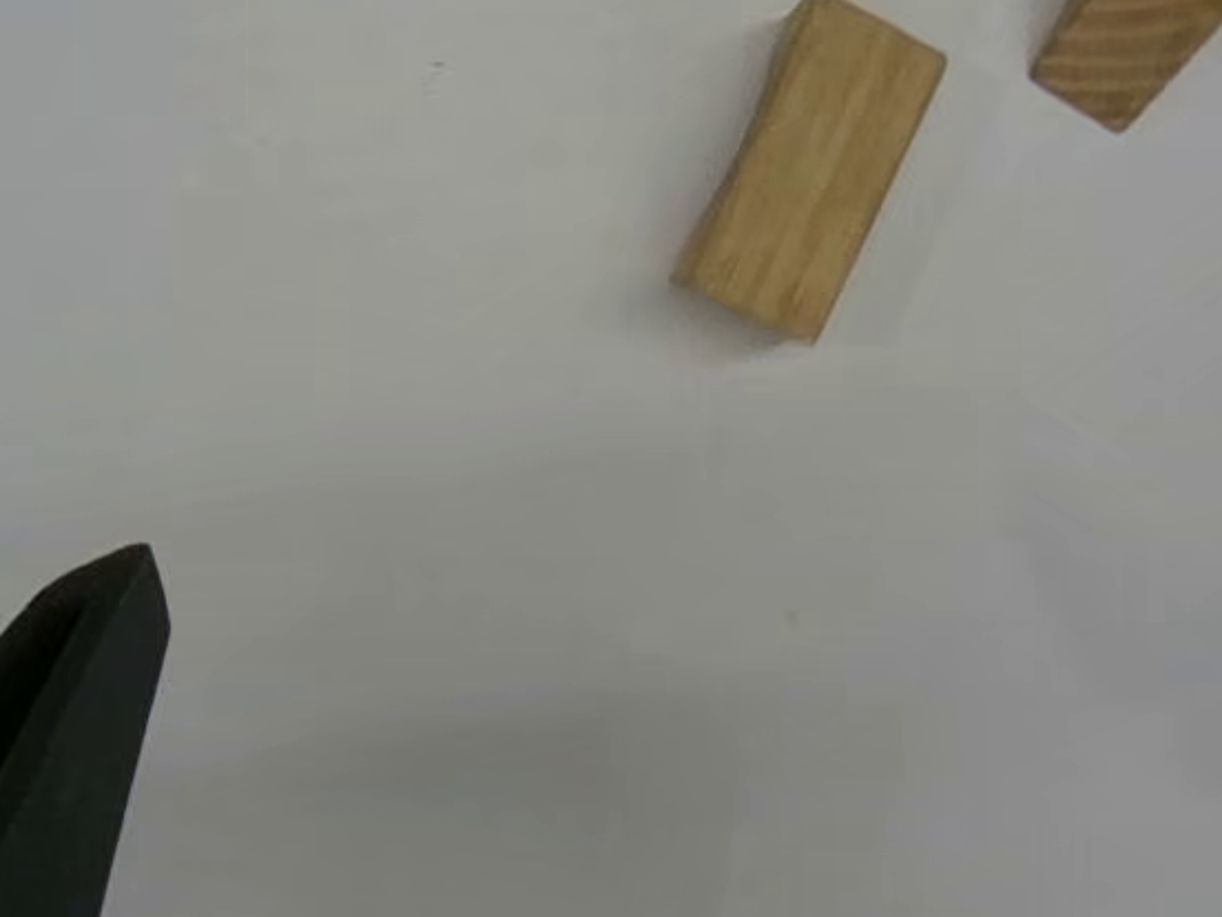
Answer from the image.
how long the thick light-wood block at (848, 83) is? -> ~6.0 cm
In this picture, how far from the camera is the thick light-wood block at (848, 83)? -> ~26.9 cm
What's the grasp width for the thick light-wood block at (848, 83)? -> ~2.9 cm
